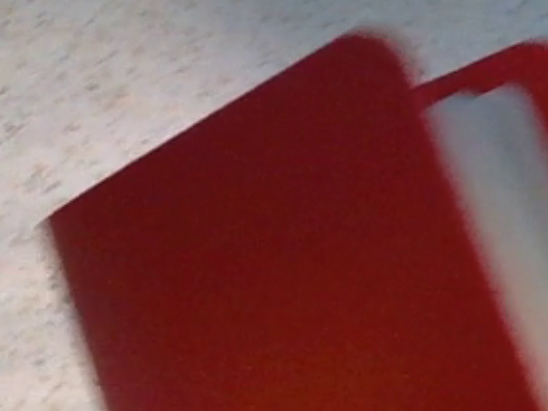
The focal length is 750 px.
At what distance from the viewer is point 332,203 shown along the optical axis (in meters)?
0.095

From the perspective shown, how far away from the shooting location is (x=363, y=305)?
0.095m

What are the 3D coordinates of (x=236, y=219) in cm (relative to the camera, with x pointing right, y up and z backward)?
(-0.5, -0.2, -10.1)

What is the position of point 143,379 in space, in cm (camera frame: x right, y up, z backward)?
(-1.9, -2.6, -11.2)

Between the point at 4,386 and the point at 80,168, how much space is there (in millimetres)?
89

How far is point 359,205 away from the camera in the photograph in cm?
9.3

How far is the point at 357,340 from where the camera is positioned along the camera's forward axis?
3.78 inches

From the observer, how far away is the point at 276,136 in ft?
0.314

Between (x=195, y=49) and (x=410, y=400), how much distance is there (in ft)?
0.799

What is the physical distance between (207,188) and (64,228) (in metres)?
0.028

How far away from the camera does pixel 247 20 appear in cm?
32.1

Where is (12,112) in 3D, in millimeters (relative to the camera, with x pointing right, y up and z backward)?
(-104, 37, -294)

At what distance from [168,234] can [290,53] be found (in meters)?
0.231

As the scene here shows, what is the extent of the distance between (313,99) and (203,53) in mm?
231

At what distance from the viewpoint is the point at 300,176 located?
96 mm

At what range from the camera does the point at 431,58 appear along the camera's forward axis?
34.2 cm

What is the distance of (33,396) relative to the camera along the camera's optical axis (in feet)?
0.951
